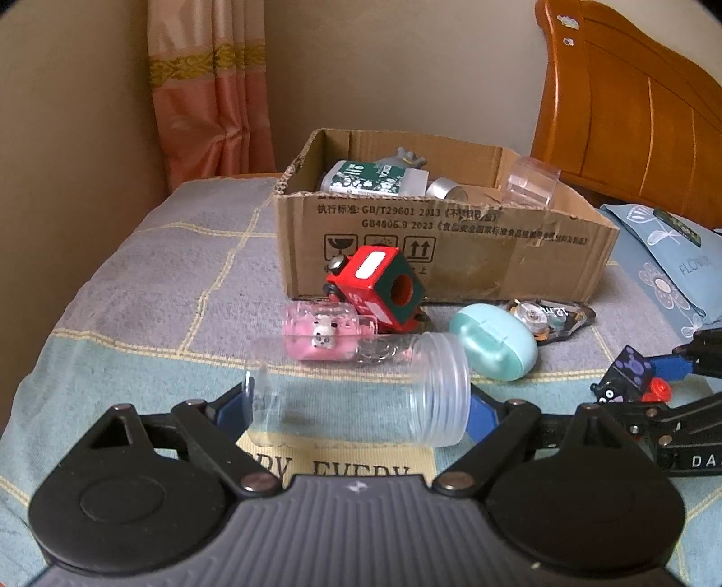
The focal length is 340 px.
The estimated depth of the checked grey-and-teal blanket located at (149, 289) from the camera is 23 cm.
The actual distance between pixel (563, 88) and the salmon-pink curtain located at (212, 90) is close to 78 cm.
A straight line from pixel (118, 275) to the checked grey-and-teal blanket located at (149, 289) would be 5 cm long.
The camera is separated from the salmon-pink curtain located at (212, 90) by 49 cm.
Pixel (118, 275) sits 23 cm from the camera.
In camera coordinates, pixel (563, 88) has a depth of 57 cm.
